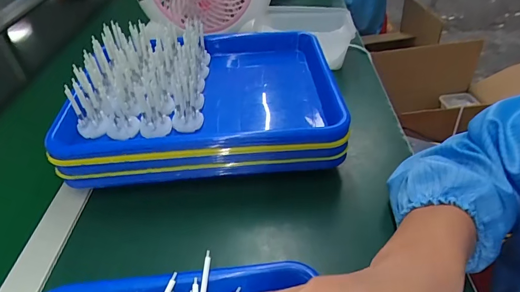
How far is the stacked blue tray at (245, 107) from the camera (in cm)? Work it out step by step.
Edges: (44, 141), (350, 116)
Actual span ≈ 39.9 cm
Apparent span = √((350 - 44)² + (141 - 116)²) = 307 px
Focal length ≈ 360 px
Distance = focal length × actual span / apparent span = 360 × 39.9 / 307 = 46.8 cm
